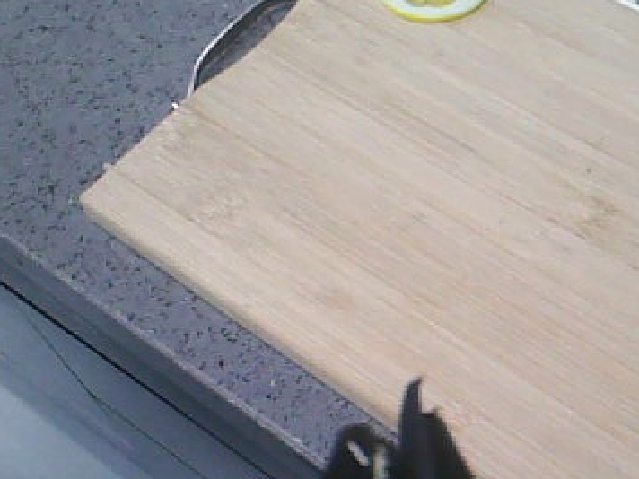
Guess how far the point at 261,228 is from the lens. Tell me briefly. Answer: Its depth is about 37.5 cm.
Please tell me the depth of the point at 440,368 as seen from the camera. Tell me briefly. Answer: 33.7 cm from the camera.
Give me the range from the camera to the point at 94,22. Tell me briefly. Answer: About 46.5 cm from the camera.
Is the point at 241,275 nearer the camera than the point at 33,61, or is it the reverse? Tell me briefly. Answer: It's the point at 241,275.
